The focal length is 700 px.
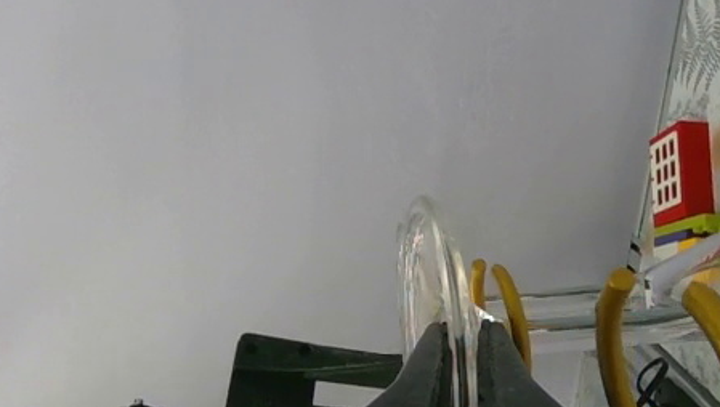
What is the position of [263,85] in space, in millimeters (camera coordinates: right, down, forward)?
(-102, -129, 803)

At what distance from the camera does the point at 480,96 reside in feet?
2.676

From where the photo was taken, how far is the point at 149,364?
885 millimetres

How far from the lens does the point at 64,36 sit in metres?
0.784

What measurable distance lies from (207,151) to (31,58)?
0.639 feet

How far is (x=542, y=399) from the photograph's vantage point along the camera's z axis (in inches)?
3.65

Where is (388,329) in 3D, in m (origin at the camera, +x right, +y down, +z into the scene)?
(0.039, 0.162, 0.889)

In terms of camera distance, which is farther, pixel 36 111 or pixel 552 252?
pixel 552 252

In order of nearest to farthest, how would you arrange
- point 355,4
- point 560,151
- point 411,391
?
1. point 411,391
2. point 355,4
3. point 560,151

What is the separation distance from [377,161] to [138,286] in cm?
31.7

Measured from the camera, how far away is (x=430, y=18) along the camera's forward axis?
0.791m

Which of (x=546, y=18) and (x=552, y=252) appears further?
(x=552, y=252)

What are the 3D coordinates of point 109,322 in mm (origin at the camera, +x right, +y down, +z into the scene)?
(-292, 143, 868)

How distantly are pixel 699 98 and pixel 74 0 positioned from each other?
2.122 feet

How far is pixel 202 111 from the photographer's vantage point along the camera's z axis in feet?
2.653

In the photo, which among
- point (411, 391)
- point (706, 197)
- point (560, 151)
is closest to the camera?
point (411, 391)

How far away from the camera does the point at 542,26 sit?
79.7cm

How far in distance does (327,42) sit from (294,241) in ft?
0.770

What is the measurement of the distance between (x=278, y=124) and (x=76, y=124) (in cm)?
21.2

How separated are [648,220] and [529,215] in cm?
14.7

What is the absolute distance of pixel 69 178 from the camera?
82.3 cm

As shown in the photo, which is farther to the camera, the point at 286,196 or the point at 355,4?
the point at 286,196

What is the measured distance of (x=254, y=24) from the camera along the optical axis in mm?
786
